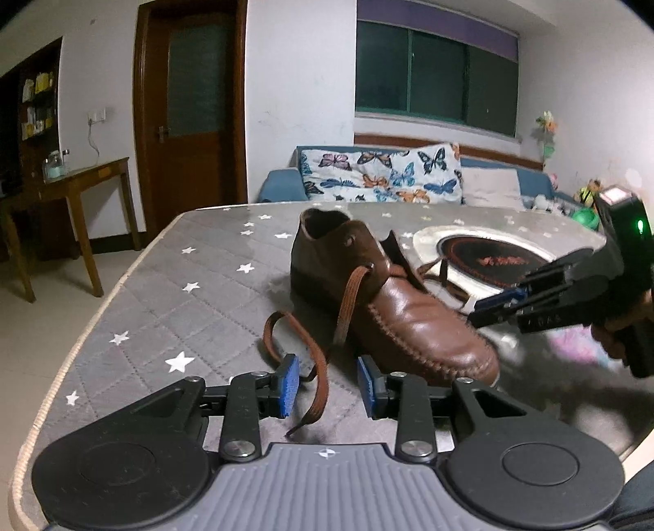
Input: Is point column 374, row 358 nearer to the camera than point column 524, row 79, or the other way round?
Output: Point column 374, row 358
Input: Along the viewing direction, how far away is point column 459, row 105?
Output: Approximately 252 cm
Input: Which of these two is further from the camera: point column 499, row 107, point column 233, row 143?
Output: Point column 499, row 107
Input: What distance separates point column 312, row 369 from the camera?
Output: Approximately 23 cm
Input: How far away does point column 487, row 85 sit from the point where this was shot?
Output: Approximately 237 cm
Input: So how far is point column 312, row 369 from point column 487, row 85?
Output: Approximately 355 cm
